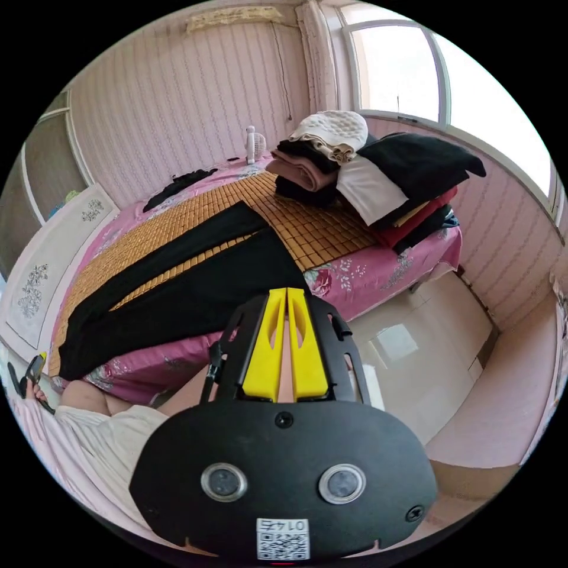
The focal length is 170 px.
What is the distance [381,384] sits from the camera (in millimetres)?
662

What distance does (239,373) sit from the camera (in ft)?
0.207

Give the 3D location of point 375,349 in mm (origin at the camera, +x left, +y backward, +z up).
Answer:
(-484, -777, -314)

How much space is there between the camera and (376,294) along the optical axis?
1.564 ft

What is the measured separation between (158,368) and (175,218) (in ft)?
2.426

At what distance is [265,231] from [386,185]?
1.150ft

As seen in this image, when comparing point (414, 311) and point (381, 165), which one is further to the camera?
point (414, 311)

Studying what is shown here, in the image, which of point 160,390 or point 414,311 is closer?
point 160,390

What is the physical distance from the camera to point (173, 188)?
1.061 meters

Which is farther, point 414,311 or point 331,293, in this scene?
point 414,311

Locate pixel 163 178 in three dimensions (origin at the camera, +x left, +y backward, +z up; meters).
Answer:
(1.484, -1.438, 1.370)

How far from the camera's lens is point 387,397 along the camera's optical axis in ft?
2.037

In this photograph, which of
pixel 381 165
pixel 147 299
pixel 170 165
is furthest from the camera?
pixel 170 165

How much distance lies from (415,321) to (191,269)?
45.59 inches

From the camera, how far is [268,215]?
1.818 ft

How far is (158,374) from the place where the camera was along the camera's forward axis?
0.352m

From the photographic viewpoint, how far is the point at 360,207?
1.124 feet

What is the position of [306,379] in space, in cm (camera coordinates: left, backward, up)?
(-0.9, -6.2, -3.6)

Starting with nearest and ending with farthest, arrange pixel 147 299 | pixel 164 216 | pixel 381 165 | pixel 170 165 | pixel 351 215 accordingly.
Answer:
1. pixel 381 165
2. pixel 147 299
3. pixel 351 215
4. pixel 164 216
5. pixel 170 165

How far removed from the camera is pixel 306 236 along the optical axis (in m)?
0.460

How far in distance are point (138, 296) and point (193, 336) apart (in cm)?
26.5

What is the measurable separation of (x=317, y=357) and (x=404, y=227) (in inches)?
17.15

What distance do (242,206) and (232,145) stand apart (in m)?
1.702
